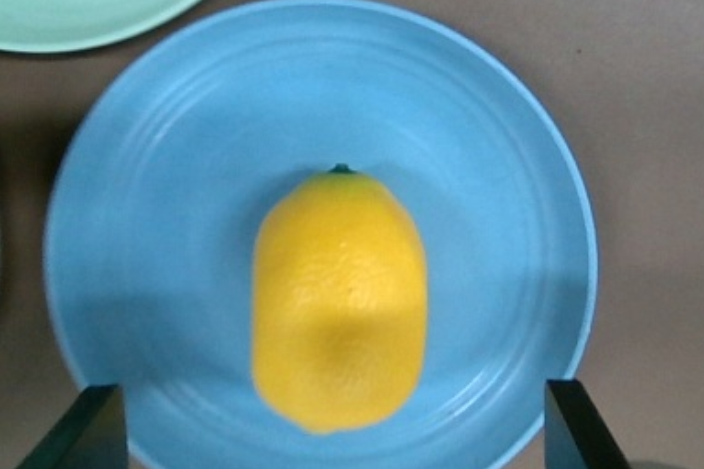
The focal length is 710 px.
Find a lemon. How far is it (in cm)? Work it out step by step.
Location: (338, 279)
Opposite edges: (339, 165), (339, 429)
Size in the image = 429 - 165 = 264 px
Physical size: about 8.6 cm
Depth = focal length * physical size / size in the image = 710 * 8.6 / 264 = 23.1 cm
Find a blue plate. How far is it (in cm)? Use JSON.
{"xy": [270, 92], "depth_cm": 25.7}
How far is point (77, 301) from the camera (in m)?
0.255
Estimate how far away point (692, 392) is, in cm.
28.6
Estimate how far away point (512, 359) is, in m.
0.267
